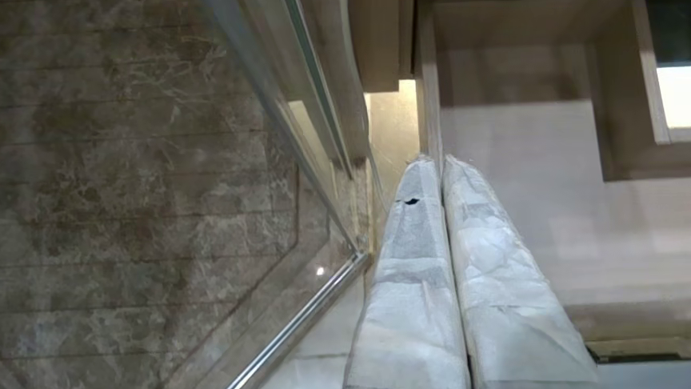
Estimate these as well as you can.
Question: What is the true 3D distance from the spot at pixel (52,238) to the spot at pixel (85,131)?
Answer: Around 206mm, point to point.

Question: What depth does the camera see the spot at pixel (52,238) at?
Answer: About 963mm.

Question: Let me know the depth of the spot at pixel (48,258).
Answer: Looks like 953mm.

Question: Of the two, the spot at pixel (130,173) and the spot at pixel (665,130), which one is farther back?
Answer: The spot at pixel (130,173) is more distant.

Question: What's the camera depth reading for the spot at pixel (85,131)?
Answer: Approximately 1018mm.

